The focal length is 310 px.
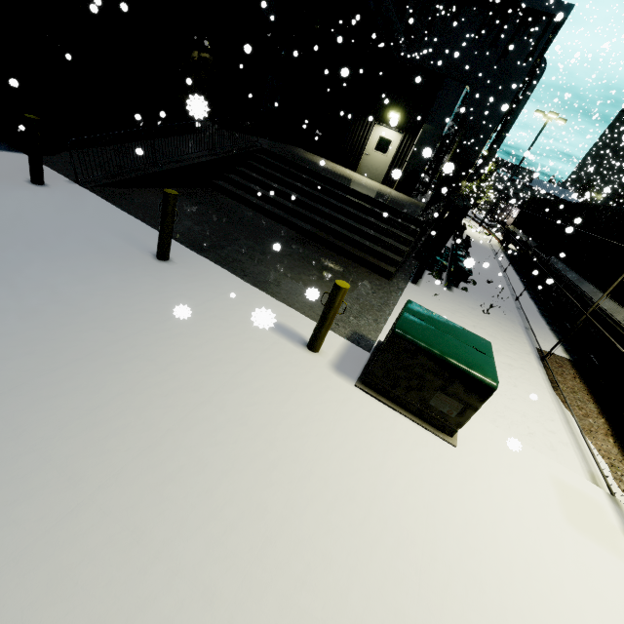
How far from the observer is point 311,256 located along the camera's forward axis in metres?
8.19

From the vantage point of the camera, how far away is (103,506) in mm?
2250

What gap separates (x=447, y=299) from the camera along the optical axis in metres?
9.51

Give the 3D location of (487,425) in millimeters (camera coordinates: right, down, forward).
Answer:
(2642, 1705, 4684)

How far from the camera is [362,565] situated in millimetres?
2531

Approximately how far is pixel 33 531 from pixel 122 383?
132 cm

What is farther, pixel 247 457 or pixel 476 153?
pixel 476 153

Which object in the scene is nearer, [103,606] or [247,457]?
[103,606]

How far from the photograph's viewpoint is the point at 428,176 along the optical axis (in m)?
21.8

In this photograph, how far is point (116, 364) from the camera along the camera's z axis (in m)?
3.30

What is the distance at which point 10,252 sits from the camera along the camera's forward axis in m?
4.15

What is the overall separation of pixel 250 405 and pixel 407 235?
833cm

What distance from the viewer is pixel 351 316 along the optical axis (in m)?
6.23

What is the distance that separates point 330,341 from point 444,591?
10.4 ft

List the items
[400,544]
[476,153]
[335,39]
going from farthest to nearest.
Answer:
[476,153] → [335,39] → [400,544]

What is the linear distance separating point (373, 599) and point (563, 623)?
71.6 inches

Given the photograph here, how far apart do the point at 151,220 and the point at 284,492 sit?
6.09m

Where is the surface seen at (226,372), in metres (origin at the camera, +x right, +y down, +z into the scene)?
(-1.02, 0.73, 3.71)

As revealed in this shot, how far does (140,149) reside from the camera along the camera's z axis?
7.52m

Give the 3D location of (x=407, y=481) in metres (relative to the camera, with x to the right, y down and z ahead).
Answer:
(1.02, 1.82, 3.35)

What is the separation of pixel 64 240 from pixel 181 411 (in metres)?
3.70

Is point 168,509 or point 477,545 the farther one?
point 477,545

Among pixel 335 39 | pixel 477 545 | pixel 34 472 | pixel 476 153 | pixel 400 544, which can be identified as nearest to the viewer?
pixel 34 472
